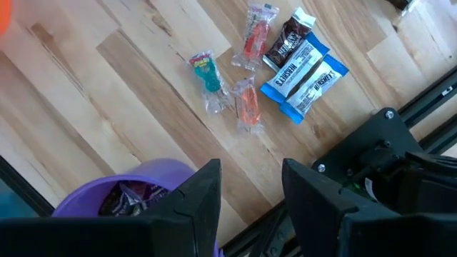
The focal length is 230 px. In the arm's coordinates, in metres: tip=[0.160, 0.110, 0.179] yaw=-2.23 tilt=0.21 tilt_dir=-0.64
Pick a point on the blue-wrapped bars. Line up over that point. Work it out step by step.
Blue-wrapped bars: at (296, 68)
Spot straight below the gripper: (242, 121)
Offset right in the picture ≈ 0.065 m
Offset up in the picture ≈ 0.064 m
Picture right, in the arm's axes = (cos(yaw), sin(yaw)) = (cos(-2.23), sin(-2.23)) = (-0.612, -0.790)
Picture up, in the arm's axes = (-sin(yaw), cos(yaw)) = (0.790, -0.612)
Move = offset right × picture right + offset up × picture up = 0.065 × (-0.612, -0.790) + 0.064 × (0.790, -0.612) = (0.011, -0.091) m
New position = tip + move = (0.160, 0.110) + (0.011, -0.091) = (0.171, 0.019) m
Distance to move = √(0.011² + (-0.091)²) = 0.092 m
Lined up before moving (within 0.02 m)? 0.092 ≥ 0.02, so no
